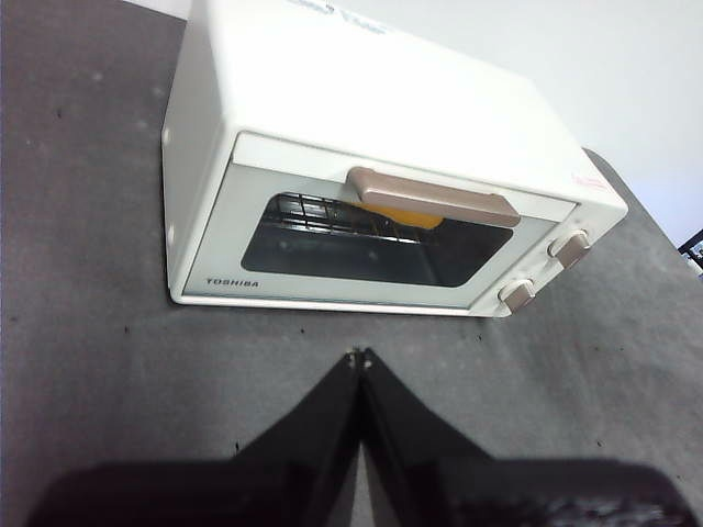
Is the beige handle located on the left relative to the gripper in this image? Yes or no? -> No
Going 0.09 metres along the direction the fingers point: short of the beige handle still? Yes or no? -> Yes
